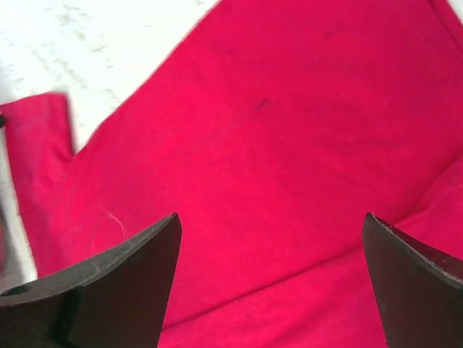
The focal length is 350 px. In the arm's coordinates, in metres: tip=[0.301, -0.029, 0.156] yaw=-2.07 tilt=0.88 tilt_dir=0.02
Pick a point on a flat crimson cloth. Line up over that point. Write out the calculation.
Flat crimson cloth: at (303, 123)
Spot straight below the gripper: (363, 182)
Offset right in the picture ≈ -0.051 m
Offset up in the picture ≈ 0.046 m
Picture right, in the arm's axes = (cos(yaw), sin(yaw)) = (cos(-2.07), sin(-2.07)) = (-0.479, -0.878)
Picture up, in the arm's axes = (-sin(yaw), cos(yaw)) = (0.878, -0.479)
Move = offset right * picture right + offset up * picture up = -0.051 * (-0.479, -0.878) + 0.046 * (0.878, -0.479) = (0.065, 0.023) m
Goal = tip + move = (0.301, -0.029) + (0.065, 0.023) = (0.366, -0.006) m
Distance to move = sqrt(0.065^2 + 0.023^2) = 0.069 m
Lined up already (within 0.02 m)? 0.069 >= 0.02, so no
